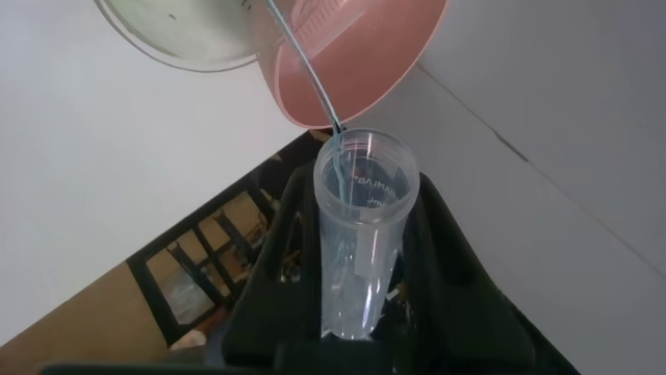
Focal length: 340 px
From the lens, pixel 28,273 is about 29.9 cm away.
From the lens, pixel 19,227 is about 25.5 cm away.
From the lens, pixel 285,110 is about 23.0 cm away.
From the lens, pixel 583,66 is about 26.0 cm away.
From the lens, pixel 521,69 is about 30.9 cm away.
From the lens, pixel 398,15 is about 27.3 cm away.
